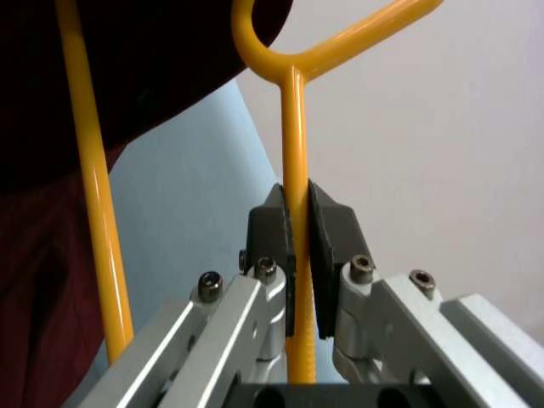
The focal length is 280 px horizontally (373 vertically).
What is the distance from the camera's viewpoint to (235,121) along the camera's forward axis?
486mm

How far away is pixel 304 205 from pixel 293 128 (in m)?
0.028

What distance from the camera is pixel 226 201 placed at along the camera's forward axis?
471 mm

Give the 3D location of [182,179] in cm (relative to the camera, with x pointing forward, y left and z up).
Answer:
(47.9, 15.1, 3.3)

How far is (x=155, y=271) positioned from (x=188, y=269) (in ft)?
0.195

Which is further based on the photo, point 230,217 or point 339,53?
point 230,217

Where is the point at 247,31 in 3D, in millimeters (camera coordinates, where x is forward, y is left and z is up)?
(139, 11, 65)

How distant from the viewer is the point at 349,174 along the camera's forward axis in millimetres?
559

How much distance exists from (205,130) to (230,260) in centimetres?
17.3

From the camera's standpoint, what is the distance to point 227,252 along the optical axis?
0.470m

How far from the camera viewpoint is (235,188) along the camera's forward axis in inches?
18.57

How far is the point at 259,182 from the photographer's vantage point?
0.479m

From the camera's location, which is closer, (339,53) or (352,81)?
(339,53)

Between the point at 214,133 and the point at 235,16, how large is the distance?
13.60 inches

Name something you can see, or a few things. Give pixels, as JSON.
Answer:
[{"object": "yellow hanger", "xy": [295, 170]}, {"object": "garment", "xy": [144, 68]}]

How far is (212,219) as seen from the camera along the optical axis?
47.3cm

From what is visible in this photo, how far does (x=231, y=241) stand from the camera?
1.541 ft

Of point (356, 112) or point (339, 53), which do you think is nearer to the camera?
point (339, 53)
